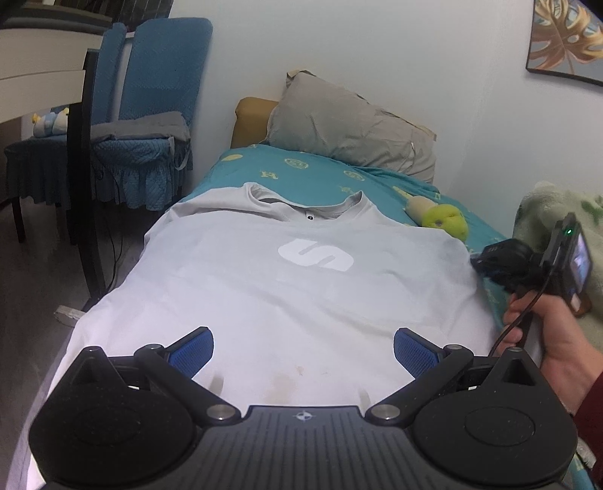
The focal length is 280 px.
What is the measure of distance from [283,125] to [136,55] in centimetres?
76.1

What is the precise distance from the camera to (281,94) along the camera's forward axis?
1031 millimetres

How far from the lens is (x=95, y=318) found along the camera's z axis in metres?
0.20

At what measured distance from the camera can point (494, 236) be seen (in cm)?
82.0

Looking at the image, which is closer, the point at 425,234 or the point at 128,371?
the point at 128,371

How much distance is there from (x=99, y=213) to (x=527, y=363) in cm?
118.8

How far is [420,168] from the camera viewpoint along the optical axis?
3.298ft

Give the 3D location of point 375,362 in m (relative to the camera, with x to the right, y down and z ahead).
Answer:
(0.061, 0.085, 0.224)

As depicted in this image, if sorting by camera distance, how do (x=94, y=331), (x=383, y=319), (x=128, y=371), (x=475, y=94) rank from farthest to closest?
1. (x=475, y=94)
2. (x=383, y=319)
3. (x=94, y=331)
4. (x=128, y=371)

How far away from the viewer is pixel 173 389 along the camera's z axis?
6.7 cm

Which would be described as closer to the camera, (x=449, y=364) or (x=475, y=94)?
(x=449, y=364)

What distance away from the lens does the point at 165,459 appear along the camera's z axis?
0.04 m

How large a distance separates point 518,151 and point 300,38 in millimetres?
1043

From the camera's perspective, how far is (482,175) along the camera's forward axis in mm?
1102

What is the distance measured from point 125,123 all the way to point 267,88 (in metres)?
0.60

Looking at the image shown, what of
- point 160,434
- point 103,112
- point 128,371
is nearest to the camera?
point 160,434

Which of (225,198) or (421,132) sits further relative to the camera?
(421,132)

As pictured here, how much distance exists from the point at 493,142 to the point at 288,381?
1.39 meters

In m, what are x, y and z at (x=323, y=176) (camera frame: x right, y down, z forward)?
(0.055, -0.245, 0.769)

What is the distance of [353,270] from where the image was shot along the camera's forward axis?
0.33 meters

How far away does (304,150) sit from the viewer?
3.169 ft

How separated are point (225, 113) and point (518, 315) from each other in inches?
48.06

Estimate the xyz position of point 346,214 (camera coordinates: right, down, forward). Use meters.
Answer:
(0.072, -0.083, 0.471)
